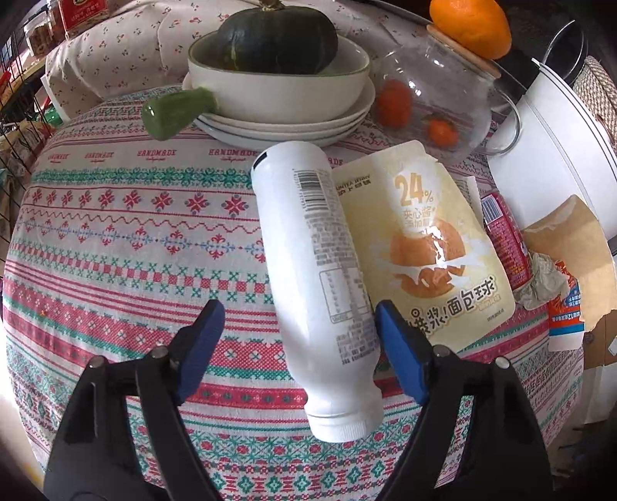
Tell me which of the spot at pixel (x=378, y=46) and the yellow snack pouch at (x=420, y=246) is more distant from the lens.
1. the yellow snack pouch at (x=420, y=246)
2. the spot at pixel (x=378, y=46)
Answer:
2. the spot at pixel (x=378, y=46)
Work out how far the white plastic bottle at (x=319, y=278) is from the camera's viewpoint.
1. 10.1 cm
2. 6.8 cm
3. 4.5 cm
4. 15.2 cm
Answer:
1. 10.1 cm
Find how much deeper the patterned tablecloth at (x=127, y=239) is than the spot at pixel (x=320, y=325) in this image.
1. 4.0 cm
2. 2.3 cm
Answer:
1. 4.0 cm
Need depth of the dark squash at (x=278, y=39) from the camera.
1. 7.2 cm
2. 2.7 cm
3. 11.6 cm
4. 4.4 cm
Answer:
3. 11.6 cm
